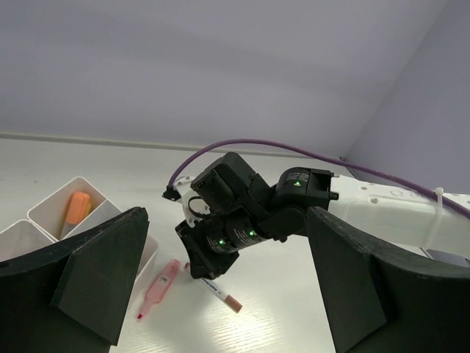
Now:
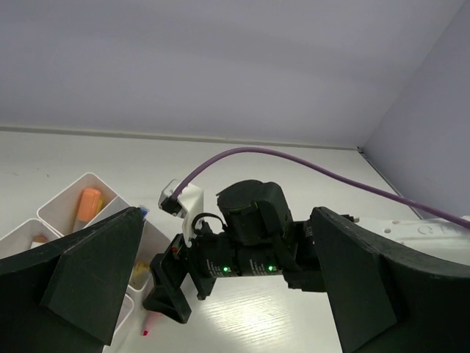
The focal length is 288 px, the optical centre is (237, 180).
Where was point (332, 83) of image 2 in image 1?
[314, 96]
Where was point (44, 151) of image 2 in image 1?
[32, 158]
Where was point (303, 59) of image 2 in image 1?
[286, 73]
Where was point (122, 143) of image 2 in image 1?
[110, 151]
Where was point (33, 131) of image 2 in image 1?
[21, 138]
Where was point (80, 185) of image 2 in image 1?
[70, 189]
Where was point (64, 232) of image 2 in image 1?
[53, 233]
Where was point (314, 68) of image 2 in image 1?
[297, 81]
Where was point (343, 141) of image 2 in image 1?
[325, 151]
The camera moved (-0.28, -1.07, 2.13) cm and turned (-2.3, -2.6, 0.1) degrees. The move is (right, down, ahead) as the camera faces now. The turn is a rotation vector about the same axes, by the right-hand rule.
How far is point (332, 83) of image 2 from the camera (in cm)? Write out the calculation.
Same point in image 1: (314, 96)
Lens distortion: small
With the camera's turn undone = (314, 96) rotated by (2.3, 2.6, -0.1) degrees = (329, 82)
Parallax in x = 329 - 332 = -3 px, too small to triangulate
Estimated depth: about 81.3 cm
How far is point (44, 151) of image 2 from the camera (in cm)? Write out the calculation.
Same point in image 1: (32, 158)
Lens distortion: small
With the camera's turn undone = (32, 158) rotated by (2.3, 2.6, -0.1) degrees = (50, 148)
Parallax in x = 50 - 44 = 6 px, too small to triangulate
Estimated depth: about 57.1 cm
